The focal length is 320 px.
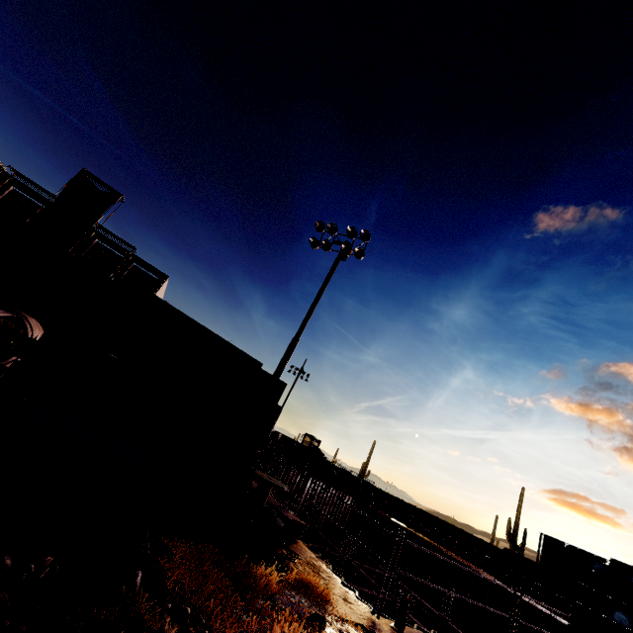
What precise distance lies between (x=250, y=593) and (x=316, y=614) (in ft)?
2.90

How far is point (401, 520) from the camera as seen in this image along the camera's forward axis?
35.8 metres

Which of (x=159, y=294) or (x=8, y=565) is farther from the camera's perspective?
(x=159, y=294)

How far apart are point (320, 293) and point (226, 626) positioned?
1215cm

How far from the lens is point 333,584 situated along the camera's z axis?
6.03 m

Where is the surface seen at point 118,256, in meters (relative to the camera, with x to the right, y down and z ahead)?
(-23.12, -6.98, 36.91)

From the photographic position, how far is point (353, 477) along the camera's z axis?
38.2m

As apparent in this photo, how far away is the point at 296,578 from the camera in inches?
196

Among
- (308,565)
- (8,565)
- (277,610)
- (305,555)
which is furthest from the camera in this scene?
(305,555)

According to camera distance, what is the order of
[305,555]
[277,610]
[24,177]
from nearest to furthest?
[277,610], [305,555], [24,177]

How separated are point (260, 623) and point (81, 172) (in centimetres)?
3998

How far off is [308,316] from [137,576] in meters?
11.3

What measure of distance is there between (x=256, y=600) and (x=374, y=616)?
2960 millimetres

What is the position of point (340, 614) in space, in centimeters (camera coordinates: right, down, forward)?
(37, 459, 488)

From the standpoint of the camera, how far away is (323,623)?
13.0 ft

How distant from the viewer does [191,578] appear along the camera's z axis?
12.2 feet

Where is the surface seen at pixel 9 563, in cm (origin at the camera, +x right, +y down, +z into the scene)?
(-251, 202, 259)

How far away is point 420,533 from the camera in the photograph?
33.2 metres

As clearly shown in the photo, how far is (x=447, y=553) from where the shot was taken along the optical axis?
27.9 metres

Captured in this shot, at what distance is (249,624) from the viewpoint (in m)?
3.30

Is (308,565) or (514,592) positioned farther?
(514,592)

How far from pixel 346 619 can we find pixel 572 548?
34763mm

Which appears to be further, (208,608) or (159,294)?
(159,294)
